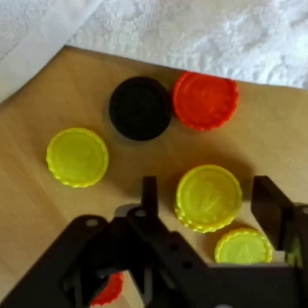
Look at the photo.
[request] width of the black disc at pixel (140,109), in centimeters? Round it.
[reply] 3 centimeters
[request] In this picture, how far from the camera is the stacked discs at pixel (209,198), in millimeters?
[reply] 154 millimeters
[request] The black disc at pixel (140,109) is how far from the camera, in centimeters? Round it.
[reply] 15 centimeters
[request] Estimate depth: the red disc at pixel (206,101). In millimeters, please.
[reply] 153 millimeters
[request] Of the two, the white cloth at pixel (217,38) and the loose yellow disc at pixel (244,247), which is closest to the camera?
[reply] the white cloth
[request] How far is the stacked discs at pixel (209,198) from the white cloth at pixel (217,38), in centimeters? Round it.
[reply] 7 centimeters
